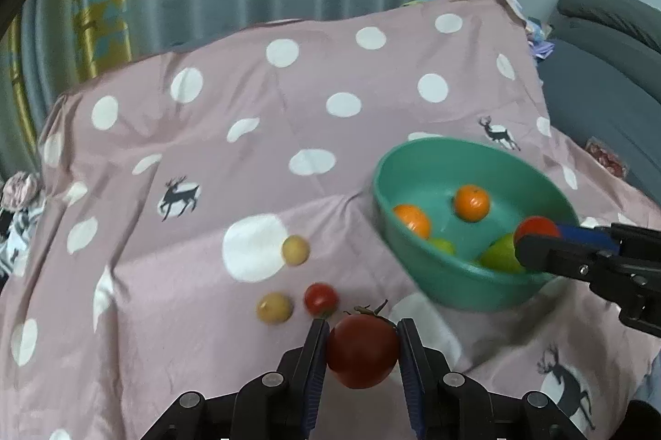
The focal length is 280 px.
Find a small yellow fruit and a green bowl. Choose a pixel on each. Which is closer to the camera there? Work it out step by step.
Small yellow fruit: at (296, 249), depth ≈ 25.7 cm
Green bowl: at (423, 173), depth ≈ 31.5 cm
Comparison: 25.7 < 31.5
Closer: small yellow fruit
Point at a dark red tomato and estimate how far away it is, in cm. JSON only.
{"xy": [362, 352], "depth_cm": 10.1}
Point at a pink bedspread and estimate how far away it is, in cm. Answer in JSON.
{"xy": [128, 307], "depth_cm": 20.1}
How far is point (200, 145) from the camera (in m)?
0.422
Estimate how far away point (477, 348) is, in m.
0.200
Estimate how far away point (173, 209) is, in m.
0.309
